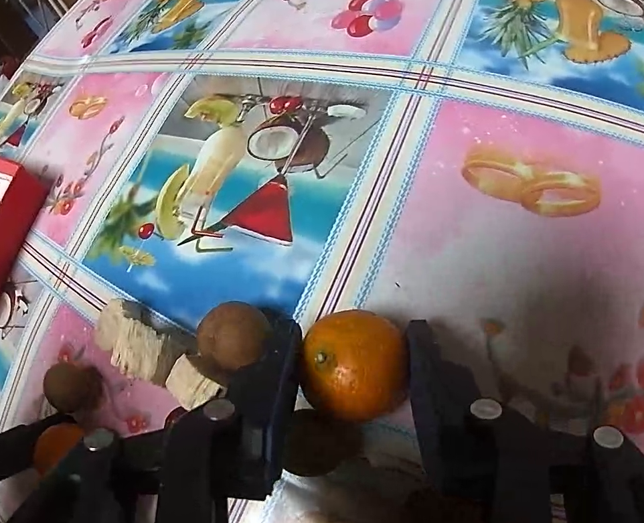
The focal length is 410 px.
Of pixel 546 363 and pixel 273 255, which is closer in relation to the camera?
pixel 546 363

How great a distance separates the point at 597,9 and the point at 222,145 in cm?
21.3

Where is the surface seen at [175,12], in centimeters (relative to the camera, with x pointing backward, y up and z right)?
(-26.4, 19.0, -11.9)

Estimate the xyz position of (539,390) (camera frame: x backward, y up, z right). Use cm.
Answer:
(-10.8, -4.0, 6.4)

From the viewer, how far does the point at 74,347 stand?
16.4 centimetres

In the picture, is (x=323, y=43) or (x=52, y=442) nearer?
(x=52, y=442)

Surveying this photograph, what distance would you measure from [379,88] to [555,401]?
143 mm

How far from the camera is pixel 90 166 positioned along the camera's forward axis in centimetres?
21.3

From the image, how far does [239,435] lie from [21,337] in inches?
7.01

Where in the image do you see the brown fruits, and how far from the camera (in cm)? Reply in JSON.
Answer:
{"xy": [231, 335], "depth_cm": 12.1}

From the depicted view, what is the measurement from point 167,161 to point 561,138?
0.18 meters

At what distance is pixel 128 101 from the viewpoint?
226 millimetres

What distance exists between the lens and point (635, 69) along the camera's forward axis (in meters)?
0.14

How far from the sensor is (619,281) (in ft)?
0.36

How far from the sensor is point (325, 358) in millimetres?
105

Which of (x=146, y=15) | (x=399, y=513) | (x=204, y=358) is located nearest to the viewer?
(x=399, y=513)

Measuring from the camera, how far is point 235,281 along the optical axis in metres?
0.15

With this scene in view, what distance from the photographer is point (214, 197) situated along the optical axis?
0.564 ft
